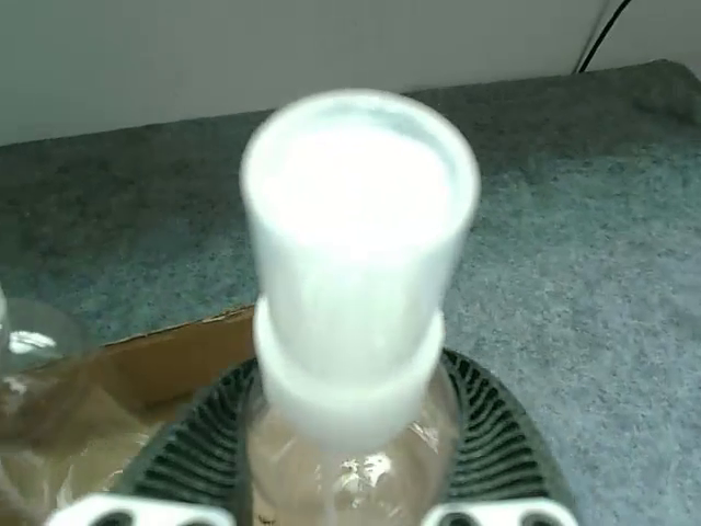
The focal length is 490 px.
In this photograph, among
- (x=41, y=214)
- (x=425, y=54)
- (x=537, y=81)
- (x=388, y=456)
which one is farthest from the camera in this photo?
(x=537, y=81)

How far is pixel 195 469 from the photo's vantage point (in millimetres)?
82

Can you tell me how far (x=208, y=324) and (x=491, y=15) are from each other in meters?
0.278

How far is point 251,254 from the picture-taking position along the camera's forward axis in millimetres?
249

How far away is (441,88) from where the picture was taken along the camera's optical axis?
0.357 meters

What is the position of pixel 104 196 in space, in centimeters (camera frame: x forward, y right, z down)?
(26.8, -14.0, -3.6)

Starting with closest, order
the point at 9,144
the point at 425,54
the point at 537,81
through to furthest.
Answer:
the point at 9,144 → the point at 425,54 → the point at 537,81

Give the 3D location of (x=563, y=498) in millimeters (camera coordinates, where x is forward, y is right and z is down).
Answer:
(78, 31, 37)

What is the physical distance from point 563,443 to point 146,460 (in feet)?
0.548

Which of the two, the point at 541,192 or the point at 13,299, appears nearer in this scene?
the point at 13,299

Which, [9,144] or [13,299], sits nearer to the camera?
[13,299]

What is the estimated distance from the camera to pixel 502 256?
0.257 metres

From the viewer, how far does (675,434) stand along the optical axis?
0.658ft

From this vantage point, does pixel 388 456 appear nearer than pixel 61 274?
Yes

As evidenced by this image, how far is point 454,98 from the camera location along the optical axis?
0.350 meters

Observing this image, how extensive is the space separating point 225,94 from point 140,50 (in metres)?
0.052

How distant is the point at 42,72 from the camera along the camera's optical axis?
0.875ft

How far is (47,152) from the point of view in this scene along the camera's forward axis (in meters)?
0.288

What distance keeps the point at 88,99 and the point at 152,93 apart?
1.38 inches

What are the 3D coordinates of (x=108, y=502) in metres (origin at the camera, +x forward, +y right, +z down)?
(0.069, -0.035, 0.033)

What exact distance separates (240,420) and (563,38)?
0.369m

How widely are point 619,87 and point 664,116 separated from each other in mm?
41

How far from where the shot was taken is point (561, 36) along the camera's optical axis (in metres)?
0.359
